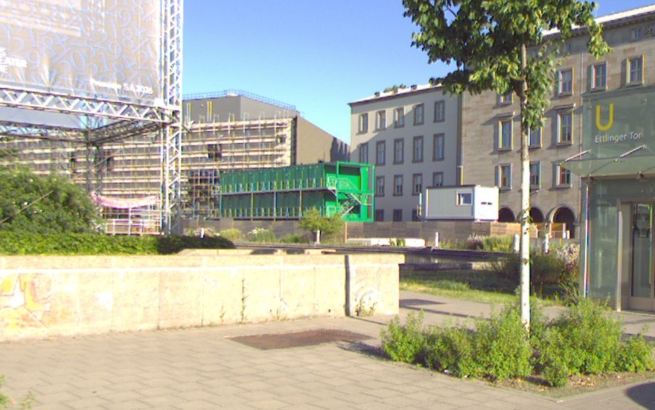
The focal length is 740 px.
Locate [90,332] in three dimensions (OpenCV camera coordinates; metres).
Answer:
(-2.83, 1.48, 9.11)

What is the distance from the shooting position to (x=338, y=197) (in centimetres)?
7490

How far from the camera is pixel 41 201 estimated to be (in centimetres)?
1588

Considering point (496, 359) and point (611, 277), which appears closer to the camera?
point (496, 359)

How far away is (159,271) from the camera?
9640 mm

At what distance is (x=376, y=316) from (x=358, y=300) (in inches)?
19.4

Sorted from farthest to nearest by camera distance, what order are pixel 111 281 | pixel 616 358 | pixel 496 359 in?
pixel 111 281
pixel 616 358
pixel 496 359

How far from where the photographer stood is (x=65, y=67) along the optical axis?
15704mm

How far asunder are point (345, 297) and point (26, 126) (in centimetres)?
1244

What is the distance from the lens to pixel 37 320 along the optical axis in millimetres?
8779

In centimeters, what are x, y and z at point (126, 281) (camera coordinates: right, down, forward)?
(-247, 92, 937)

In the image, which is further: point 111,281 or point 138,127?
point 138,127

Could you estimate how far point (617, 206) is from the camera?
14300 millimetres

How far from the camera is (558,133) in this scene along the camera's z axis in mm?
68283

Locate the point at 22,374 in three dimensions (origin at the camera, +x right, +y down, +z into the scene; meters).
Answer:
(-2.66, 1.44, 6.70)

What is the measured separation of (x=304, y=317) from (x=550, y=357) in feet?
14.6

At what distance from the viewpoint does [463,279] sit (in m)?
18.3

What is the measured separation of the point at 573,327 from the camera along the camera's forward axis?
757cm

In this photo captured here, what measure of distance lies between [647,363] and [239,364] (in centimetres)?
433

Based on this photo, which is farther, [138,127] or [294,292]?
[138,127]

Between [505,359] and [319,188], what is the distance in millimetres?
70373

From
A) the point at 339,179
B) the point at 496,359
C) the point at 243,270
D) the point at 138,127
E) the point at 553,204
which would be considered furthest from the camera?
the point at 339,179

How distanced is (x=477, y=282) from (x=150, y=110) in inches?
341
